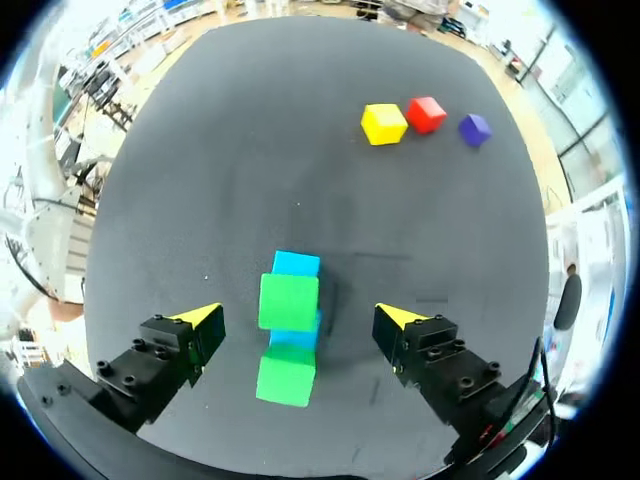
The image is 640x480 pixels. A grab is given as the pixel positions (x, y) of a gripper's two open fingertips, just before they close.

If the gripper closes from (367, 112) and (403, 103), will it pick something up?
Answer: No

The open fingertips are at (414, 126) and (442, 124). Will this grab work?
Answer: Yes

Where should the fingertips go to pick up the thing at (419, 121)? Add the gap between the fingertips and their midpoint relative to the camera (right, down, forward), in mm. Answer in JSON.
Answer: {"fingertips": [[405, 98], [437, 144]], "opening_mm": 72, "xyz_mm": [129, -128, 187]}

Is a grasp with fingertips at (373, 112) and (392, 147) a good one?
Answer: Yes

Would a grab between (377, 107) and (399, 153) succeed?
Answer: Yes

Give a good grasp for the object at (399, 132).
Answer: [[344, 114], [413, 155]]

